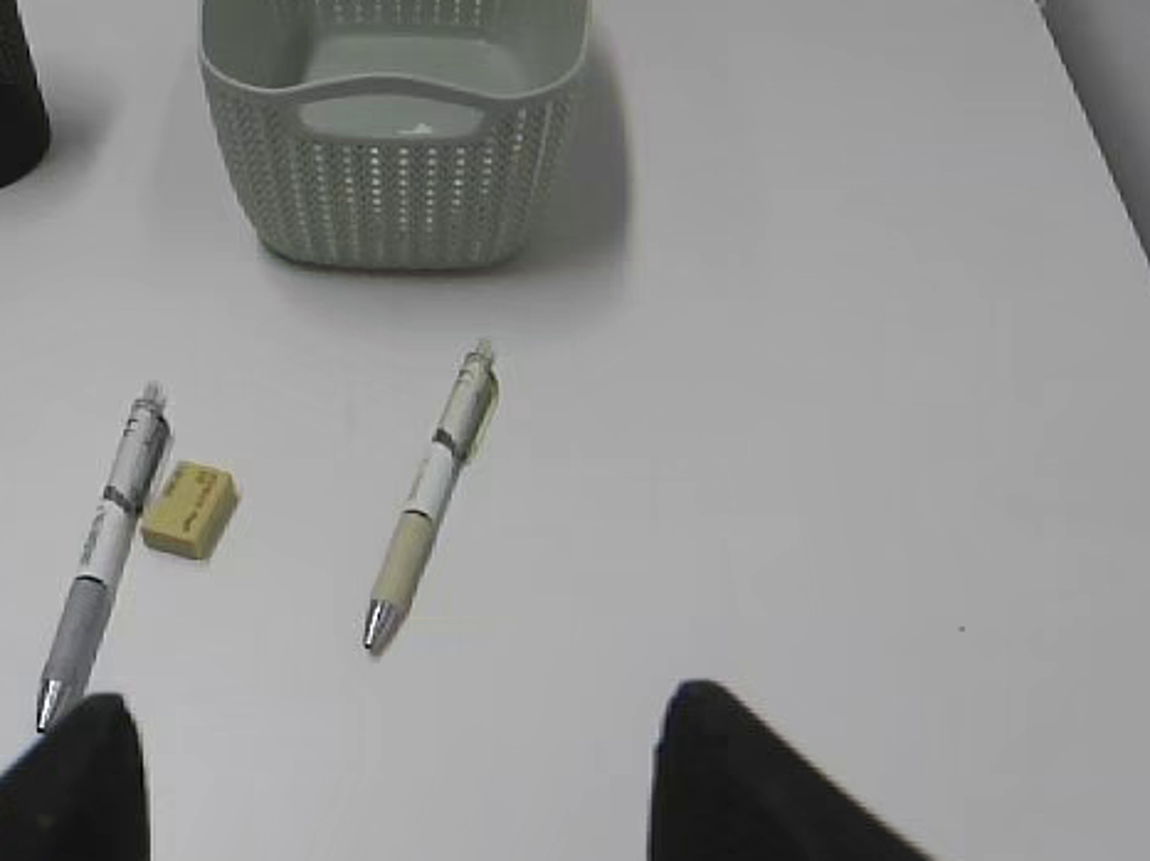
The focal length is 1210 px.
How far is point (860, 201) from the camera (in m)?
0.529
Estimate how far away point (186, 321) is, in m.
0.483
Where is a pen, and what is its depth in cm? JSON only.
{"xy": [475, 393], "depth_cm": 44.7}
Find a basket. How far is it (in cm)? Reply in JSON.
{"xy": [393, 119], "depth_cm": 46.5}
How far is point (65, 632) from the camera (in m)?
0.384
